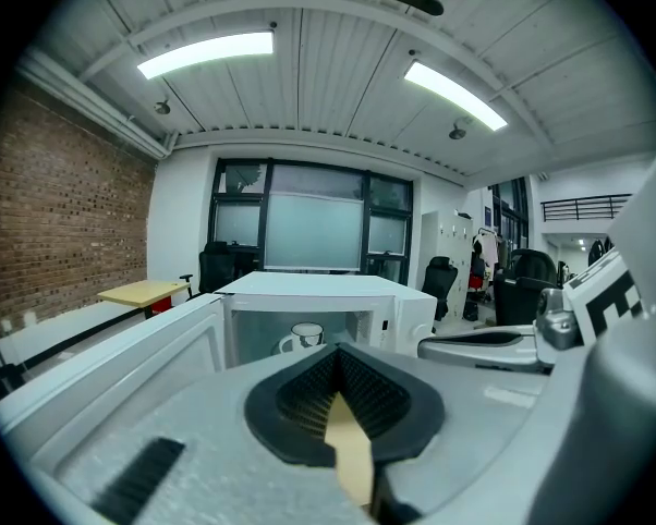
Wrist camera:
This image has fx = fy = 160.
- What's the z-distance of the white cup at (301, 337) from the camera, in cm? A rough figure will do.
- I'd say 35 cm.
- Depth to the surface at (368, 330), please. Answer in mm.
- That's 339 mm.
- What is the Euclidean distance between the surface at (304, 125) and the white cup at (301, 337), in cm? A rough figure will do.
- About 274 cm apart.
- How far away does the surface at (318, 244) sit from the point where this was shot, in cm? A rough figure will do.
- Maybe 269 cm.
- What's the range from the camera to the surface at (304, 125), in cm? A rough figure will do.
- 200 cm.
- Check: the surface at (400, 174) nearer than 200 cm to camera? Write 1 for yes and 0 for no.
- 0
